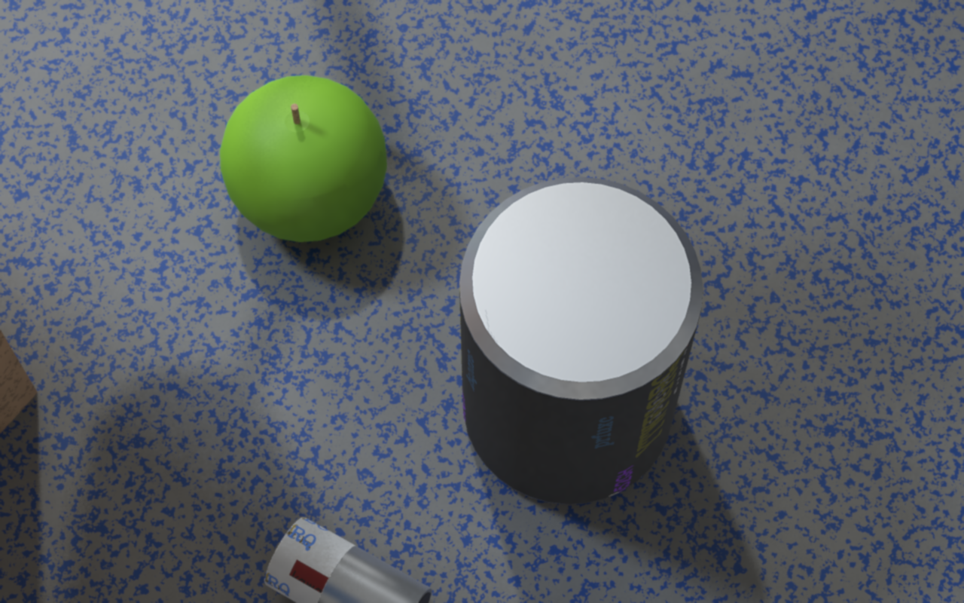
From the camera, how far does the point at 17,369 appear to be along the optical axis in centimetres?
66.1

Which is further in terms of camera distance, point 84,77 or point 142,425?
point 84,77

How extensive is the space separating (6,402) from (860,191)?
31.9 cm

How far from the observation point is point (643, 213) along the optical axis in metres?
0.591

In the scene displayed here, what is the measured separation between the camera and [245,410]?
0.682 meters

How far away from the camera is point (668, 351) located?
57.4 centimetres

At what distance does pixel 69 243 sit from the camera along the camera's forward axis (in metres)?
0.709

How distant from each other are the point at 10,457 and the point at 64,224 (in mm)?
91

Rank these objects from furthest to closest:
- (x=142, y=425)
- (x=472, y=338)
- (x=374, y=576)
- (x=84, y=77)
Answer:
(x=84, y=77), (x=142, y=425), (x=374, y=576), (x=472, y=338)

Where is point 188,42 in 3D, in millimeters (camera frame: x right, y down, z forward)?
(-113, -100, 743)

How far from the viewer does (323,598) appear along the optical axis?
24.90 inches

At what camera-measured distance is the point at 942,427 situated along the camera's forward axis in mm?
680

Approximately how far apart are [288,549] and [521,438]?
8.8cm

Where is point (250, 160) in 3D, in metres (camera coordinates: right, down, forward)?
(-0.080, -0.049, 0.667)

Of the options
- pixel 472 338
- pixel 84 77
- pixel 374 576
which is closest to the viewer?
pixel 472 338

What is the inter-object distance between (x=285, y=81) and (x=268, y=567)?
171mm

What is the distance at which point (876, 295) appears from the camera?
0.700m

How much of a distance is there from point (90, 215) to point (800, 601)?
0.292m

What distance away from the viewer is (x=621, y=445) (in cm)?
61.7

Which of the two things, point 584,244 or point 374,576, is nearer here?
point 584,244

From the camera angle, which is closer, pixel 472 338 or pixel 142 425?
pixel 472 338

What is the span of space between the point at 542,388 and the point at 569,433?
0.032 m

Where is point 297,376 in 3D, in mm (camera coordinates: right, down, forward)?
(-66, 27, 688)
